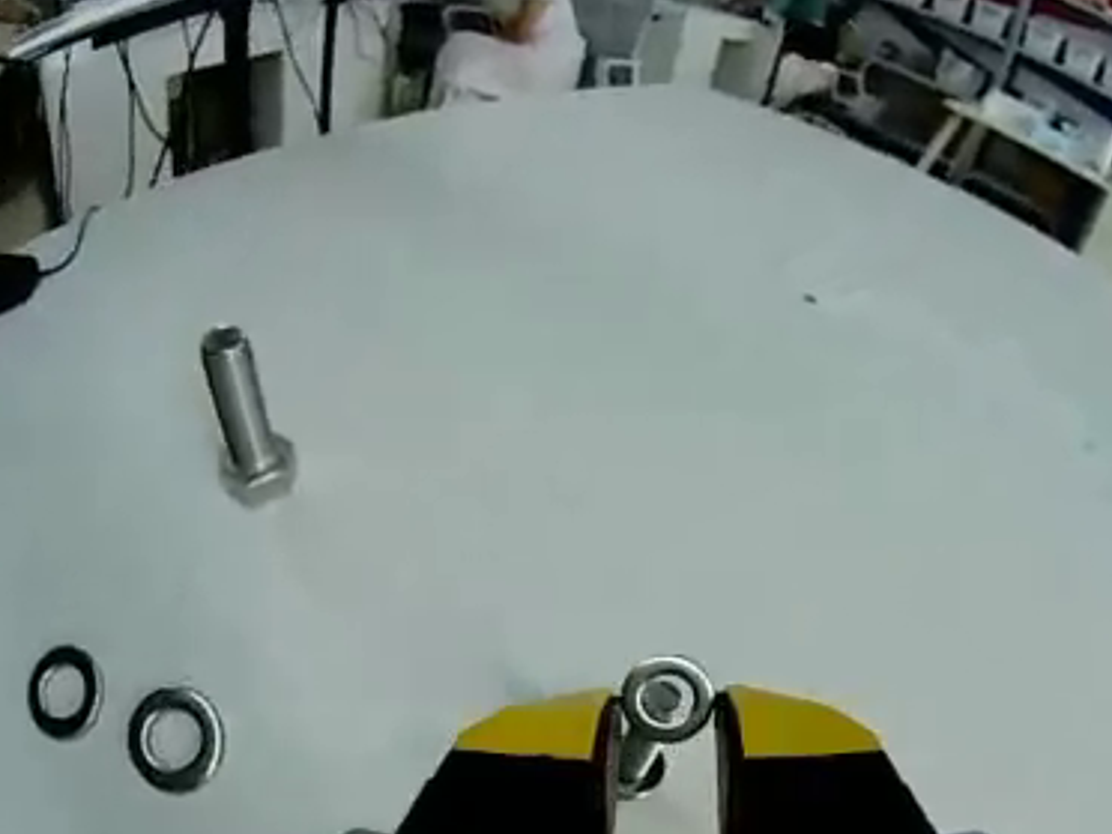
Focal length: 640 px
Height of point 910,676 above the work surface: 0.0 cm
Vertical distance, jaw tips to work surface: 6.7 cm
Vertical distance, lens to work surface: 18.8 cm
